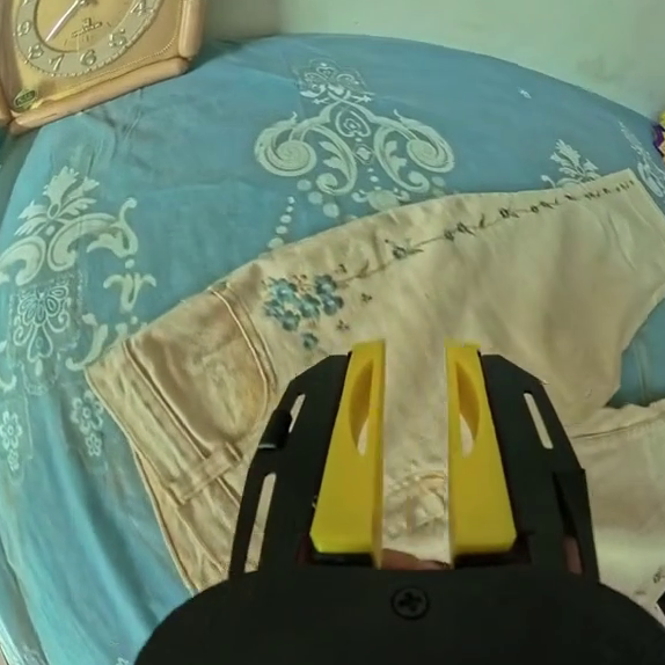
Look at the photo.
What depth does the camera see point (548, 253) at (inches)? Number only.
13.8
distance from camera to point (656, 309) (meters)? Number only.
0.368
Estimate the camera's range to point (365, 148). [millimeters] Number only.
405
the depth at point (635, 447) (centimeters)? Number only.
28.2
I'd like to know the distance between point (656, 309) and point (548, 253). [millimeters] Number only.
274
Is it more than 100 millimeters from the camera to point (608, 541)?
Yes
